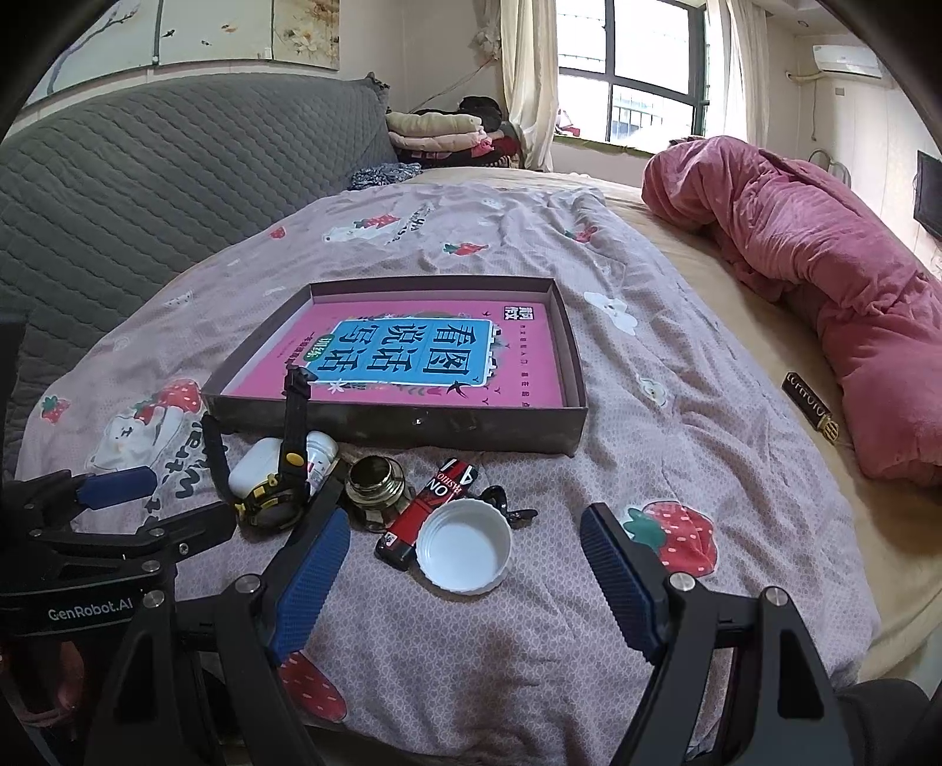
Depth estimate for the white lid located at column 465, row 544, please. Report lengths in mm. Format: JSON Answer: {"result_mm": 184}
Quick check: the white lid located at column 465, row 544 wider than 30 mm? Format: JSON Answer: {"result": true}
